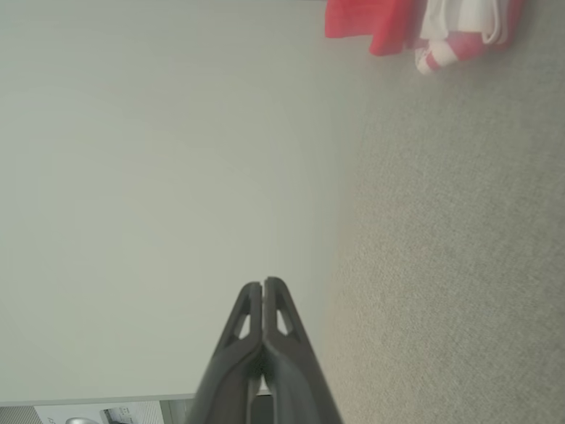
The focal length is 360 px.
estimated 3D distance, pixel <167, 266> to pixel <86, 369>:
35.9 centimetres
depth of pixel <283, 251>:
76.8 centimetres
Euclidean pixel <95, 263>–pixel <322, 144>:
52.8 centimetres
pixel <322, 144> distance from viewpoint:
70.6 centimetres
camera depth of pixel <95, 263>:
73.0 centimetres
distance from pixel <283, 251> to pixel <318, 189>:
15.1 centimetres
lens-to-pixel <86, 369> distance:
80.7 centimetres
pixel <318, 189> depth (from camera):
73.4 centimetres
